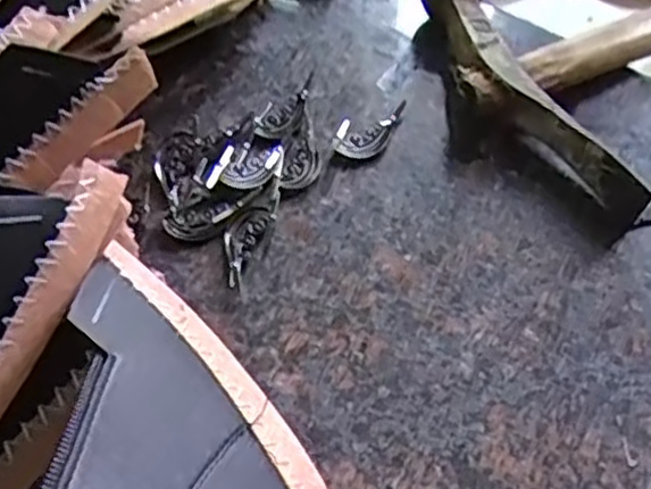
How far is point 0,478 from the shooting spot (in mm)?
250

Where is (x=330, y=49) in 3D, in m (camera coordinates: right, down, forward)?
(0.002, -0.096, 0.388)

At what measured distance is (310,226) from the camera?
330mm

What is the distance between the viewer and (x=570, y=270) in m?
0.317

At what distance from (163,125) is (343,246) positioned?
4.09 inches

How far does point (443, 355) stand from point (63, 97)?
16.7 centimetres

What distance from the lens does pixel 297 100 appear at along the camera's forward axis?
363 millimetres

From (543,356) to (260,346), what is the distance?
0.108 meters

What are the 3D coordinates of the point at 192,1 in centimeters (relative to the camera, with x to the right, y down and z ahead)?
(-6.2, -11.3, 36.6)

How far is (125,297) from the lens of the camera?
0.257 metres

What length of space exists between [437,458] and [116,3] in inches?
8.93

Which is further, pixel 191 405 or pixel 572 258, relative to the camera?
pixel 572 258

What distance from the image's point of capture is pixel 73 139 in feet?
0.938

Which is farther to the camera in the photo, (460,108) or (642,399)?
(460,108)

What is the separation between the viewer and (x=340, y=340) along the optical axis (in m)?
0.302

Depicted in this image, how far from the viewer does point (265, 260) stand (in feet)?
1.051

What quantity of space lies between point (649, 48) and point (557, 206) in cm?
9.9

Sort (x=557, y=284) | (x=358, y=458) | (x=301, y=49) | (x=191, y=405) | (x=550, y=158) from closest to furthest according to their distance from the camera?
(x=191, y=405) → (x=358, y=458) → (x=557, y=284) → (x=550, y=158) → (x=301, y=49)

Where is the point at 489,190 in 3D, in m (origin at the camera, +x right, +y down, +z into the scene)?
(0.071, -0.023, 0.339)

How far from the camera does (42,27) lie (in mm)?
312

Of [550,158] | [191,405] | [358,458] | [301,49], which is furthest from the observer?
[301,49]

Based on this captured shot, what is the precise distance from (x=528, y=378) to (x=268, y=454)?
10.7cm

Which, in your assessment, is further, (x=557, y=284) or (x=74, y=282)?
(x=557, y=284)
